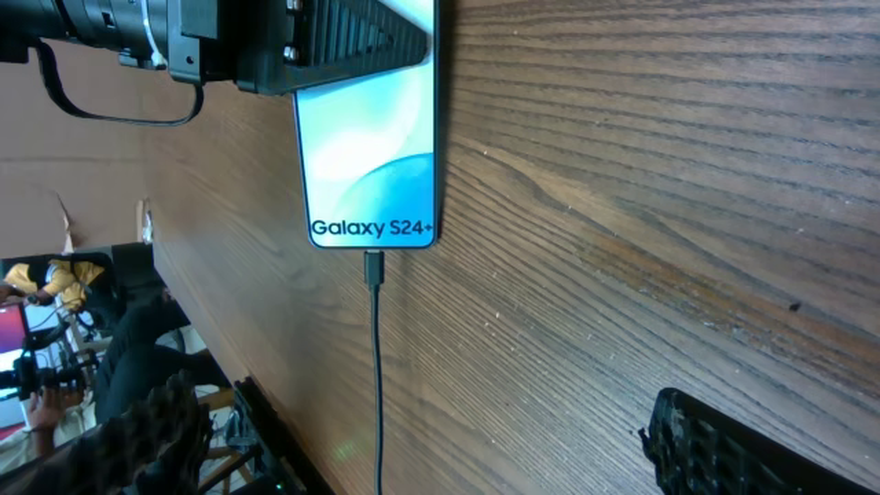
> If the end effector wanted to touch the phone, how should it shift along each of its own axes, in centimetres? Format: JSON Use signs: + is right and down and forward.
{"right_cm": -3.8, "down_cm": -3.5, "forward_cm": 16.9}
